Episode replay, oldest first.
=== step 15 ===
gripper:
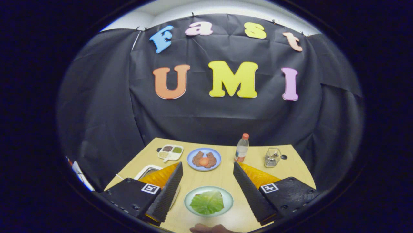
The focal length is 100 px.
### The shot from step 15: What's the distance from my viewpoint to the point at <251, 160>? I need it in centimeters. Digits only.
55.9

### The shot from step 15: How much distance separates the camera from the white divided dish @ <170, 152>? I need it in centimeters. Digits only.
62.4

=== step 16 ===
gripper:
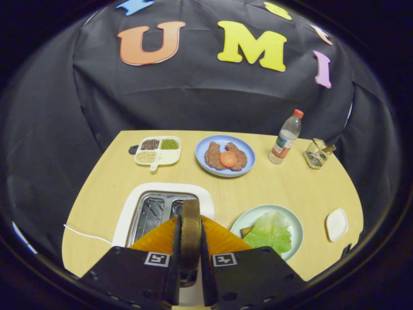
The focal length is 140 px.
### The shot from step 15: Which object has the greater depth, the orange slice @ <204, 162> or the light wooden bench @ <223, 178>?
orange slice

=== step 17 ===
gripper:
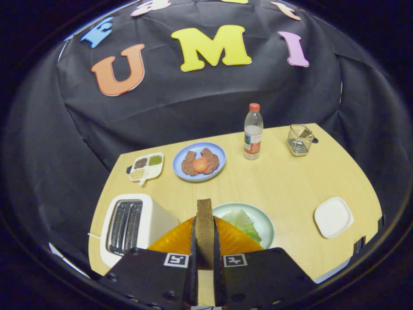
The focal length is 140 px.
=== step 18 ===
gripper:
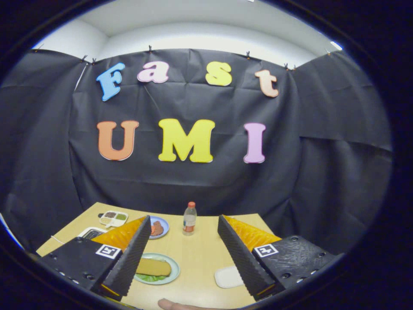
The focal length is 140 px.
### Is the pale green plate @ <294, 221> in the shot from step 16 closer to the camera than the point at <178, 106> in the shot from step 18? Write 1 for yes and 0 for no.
1

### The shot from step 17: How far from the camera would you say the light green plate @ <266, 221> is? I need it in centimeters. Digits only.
29.0

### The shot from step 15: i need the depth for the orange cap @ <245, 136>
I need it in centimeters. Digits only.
46.7

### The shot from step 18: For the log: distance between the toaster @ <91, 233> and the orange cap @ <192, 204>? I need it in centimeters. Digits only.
46.5

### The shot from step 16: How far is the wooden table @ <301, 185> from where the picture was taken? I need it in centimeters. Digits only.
40.5

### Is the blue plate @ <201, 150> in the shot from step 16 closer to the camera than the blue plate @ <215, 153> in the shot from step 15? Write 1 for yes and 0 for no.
1

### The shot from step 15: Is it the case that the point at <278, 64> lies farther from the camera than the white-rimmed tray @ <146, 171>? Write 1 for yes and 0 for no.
1

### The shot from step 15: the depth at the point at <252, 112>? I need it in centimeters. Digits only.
75.7

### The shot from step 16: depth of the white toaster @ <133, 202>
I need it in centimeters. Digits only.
15.6

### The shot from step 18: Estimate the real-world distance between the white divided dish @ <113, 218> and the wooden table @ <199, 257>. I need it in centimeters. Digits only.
53.8

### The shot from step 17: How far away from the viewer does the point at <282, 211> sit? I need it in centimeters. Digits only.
32.3

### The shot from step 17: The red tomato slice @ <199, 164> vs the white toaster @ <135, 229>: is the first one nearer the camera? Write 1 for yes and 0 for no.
0

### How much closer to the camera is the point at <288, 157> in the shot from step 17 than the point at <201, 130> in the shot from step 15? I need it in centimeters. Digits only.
36.6

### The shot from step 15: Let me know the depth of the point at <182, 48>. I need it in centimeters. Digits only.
62.4

